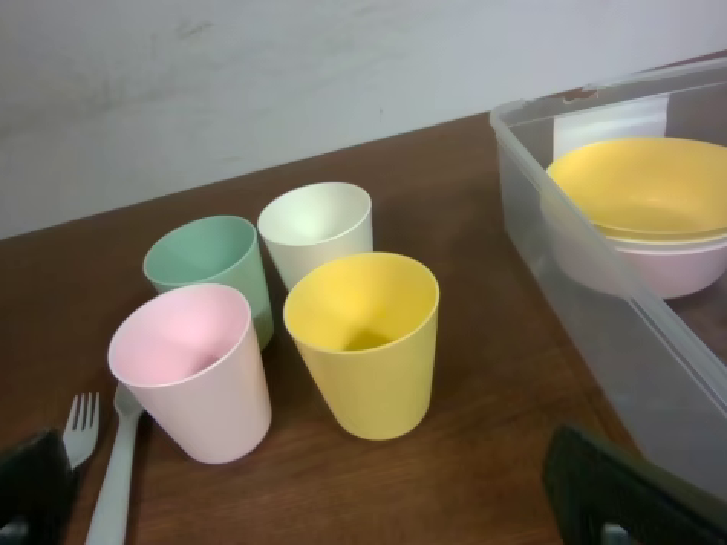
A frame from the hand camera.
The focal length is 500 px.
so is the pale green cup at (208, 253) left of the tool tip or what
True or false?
True

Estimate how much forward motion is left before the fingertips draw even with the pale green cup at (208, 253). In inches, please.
10.5 inches or so.

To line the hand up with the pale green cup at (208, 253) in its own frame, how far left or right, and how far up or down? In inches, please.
Move 3.1 inches left and 2.9 inches down.

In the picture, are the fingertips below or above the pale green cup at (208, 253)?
The fingertips appear below the pale green cup at (208, 253) in the picture.

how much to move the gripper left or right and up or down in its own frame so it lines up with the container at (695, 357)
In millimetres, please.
Shift 134 millimetres right and 29 millimetres down.

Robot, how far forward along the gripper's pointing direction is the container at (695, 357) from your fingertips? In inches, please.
About 2.8 inches along the axis.

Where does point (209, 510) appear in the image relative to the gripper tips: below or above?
Point (209, 510) appears below the gripper tips in the image.

